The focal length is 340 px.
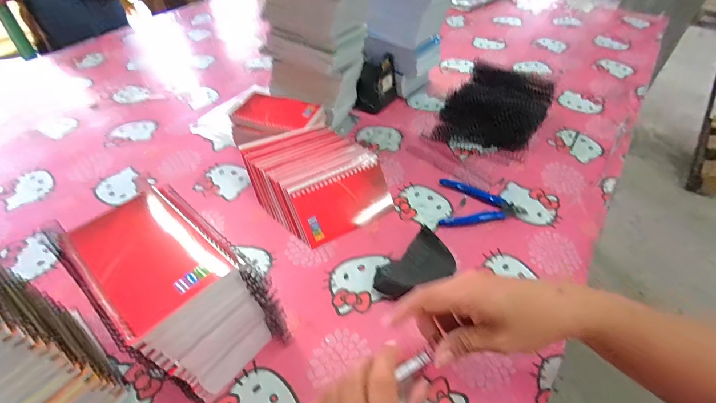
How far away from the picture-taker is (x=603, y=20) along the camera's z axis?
958 millimetres

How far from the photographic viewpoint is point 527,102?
0.591 metres

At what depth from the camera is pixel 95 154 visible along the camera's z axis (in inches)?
22.95

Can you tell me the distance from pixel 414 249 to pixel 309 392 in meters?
0.195

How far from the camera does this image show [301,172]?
45.5 centimetres

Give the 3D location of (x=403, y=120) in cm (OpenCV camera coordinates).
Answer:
(8.4, -15.0, 63.6)

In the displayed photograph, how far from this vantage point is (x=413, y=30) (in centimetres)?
57.8

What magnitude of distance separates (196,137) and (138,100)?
0.673ft

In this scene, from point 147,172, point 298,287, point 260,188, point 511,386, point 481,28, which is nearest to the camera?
point 511,386

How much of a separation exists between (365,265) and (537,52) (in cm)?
71.4

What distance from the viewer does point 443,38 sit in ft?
3.061

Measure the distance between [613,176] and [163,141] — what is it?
2.424 ft

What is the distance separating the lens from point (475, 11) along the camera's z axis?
1.008 m

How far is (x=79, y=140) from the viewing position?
610mm

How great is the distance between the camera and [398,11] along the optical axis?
58.2cm

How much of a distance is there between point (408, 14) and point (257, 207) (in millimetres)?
400

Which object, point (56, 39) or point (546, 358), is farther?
point (56, 39)

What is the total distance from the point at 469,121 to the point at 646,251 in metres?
1.417

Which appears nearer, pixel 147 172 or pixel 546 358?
pixel 546 358

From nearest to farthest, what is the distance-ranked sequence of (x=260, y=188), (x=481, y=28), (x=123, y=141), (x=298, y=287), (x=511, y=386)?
1. (x=511, y=386)
2. (x=298, y=287)
3. (x=260, y=188)
4. (x=123, y=141)
5. (x=481, y=28)

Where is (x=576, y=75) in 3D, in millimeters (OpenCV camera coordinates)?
(447, -257, 702)

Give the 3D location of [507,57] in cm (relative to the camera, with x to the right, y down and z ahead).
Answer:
(34.4, -33.3, 79.3)
